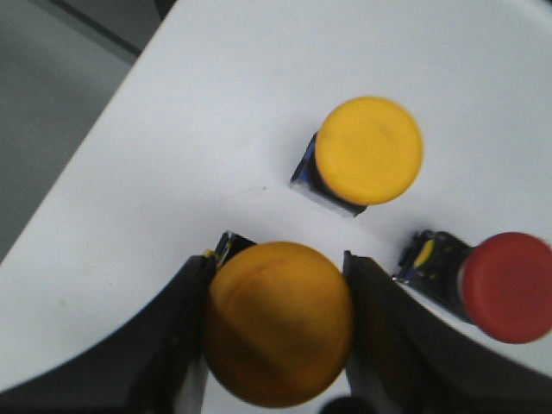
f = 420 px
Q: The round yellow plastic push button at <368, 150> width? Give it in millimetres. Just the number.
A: 38
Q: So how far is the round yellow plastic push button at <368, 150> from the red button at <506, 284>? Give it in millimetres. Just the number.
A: 66
